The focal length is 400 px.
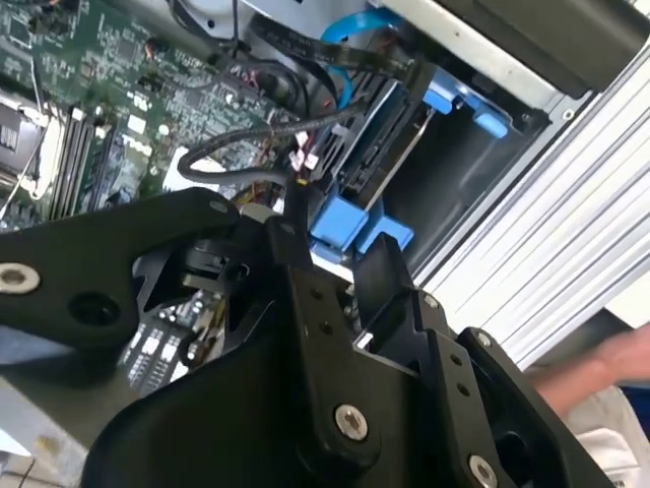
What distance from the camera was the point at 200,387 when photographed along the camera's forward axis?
0.217ft

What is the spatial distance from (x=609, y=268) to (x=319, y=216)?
34.6cm

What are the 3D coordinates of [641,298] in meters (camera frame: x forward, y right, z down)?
(0.529, 0.423, 0.075)

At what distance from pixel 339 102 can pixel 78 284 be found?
0.681ft

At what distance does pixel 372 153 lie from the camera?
0.20m

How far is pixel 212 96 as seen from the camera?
32.8 centimetres

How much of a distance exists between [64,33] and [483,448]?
0.39 metres

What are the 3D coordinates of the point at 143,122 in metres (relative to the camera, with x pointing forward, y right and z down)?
(0.342, -0.154, -0.102)

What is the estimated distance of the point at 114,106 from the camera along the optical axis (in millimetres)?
336

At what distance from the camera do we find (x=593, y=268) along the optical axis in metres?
0.40

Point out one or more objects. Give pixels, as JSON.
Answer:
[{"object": "blue data cable", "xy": [355, 31]}]

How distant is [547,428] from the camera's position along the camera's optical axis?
8.8 centimetres

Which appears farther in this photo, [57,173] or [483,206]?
[57,173]

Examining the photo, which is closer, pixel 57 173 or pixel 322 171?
pixel 322 171

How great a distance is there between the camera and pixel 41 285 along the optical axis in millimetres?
65

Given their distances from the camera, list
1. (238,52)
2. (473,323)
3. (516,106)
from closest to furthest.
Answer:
(516,106)
(238,52)
(473,323)

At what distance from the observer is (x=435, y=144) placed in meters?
0.29

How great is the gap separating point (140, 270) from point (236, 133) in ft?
0.41
